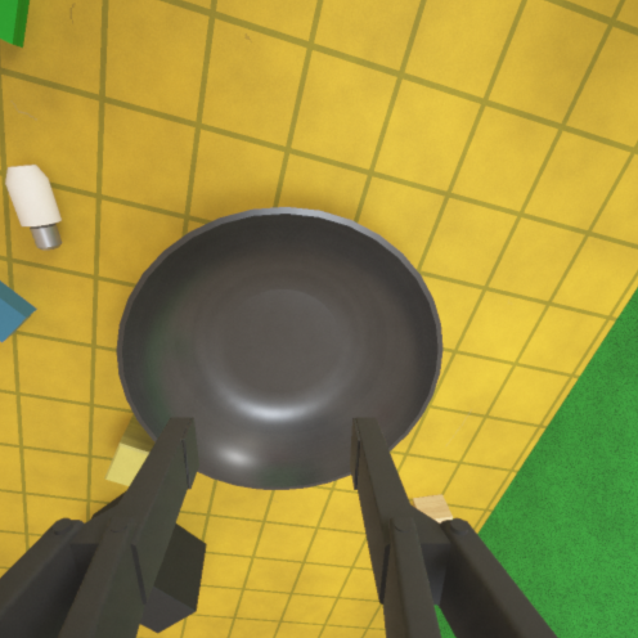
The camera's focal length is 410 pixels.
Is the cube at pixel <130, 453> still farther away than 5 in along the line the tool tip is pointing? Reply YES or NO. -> NO
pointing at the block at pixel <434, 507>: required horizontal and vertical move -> 4.8 in right and 6.1 in down to line up with the block at pixel <434, 507>.
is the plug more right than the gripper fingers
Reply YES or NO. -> NO
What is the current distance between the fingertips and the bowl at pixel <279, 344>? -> Distance is 4.5 in.
